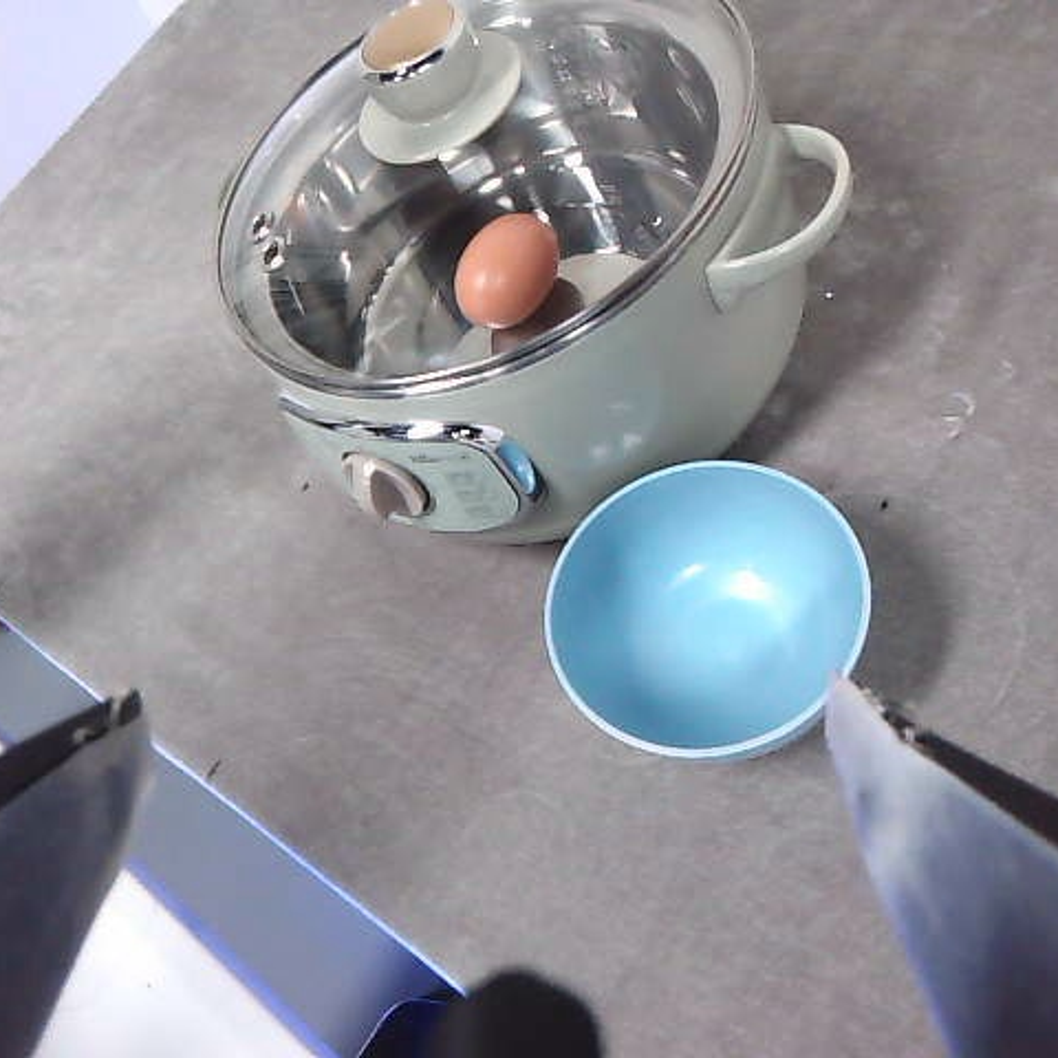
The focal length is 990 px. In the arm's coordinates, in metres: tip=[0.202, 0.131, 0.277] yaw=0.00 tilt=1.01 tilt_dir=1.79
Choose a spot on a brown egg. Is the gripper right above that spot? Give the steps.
Brown egg: at (505, 265)
Going straight down, the gripper lands at: (747, 1026)
Offset right in the image ≈ -0.055 m
Offset up in the image ≈ 0.296 m
Image right, in the arm's axes = (cos(yaw), sin(yaw)) = (cos(0.00), sin(0.00)) = (1.000, 0.000)
Image up, in the arm's axes = (-sin(yaw), cos(yaw)) = (0.000, 1.000)
Move = offset right × image right + offset up × image up = -0.055 × (1.000, 0.000) + 0.296 × (0.000, 1.000) = (-0.055, 0.296) m
New position = tip + move = (0.202, 0.131) + (-0.055, 0.296) = (0.147, 0.427) m
Length of the move = √((-0.055)² + 0.296²) = 0.301 m
Lined up (within 0.02 m)? 0.301 ≥ 0.02, so no
